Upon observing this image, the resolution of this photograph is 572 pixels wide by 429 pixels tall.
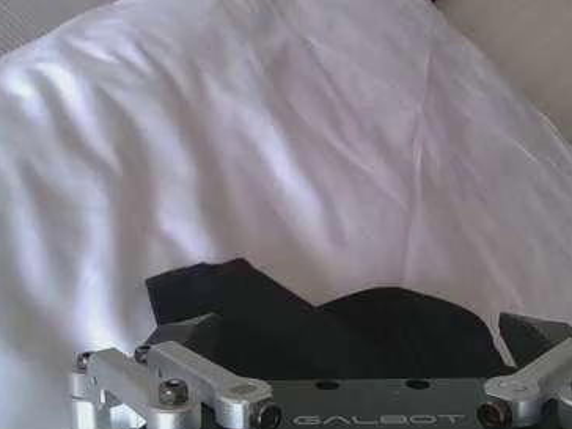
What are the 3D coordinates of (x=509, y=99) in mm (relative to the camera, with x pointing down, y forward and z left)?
(-231, 1215, -452)

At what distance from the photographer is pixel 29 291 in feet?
0.903

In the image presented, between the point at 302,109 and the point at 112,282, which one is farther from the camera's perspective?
the point at 302,109

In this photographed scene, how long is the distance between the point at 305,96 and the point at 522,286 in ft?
0.977

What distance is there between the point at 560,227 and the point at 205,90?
2.044 ft

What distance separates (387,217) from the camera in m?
0.514

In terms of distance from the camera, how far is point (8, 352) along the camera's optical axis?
0.255 m

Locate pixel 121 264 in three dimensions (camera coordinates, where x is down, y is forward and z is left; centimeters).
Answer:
(2.5, 31.5, 8.1)

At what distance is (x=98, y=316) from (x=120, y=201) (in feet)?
0.238

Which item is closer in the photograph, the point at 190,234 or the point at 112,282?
the point at 112,282

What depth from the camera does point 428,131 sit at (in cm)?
73.7

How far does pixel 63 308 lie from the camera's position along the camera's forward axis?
0.923 feet

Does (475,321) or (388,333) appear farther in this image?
(475,321)

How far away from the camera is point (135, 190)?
0.354 meters

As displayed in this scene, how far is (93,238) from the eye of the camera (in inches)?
12.32

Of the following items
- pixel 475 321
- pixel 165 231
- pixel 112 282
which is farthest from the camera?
pixel 475 321

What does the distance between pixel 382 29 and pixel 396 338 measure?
0.640 metres

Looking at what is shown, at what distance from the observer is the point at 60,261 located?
29.4cm

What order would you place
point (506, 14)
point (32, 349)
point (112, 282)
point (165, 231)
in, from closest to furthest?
point (32, 349) → point (112, 282) → point (165, 231) → point (506, 14)

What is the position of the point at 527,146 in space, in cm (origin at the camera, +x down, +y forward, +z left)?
(-11.6, 103.8, -41.5)

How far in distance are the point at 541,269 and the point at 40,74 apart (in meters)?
0.570

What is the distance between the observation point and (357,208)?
1.633ft

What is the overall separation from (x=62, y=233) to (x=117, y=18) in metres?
0.267
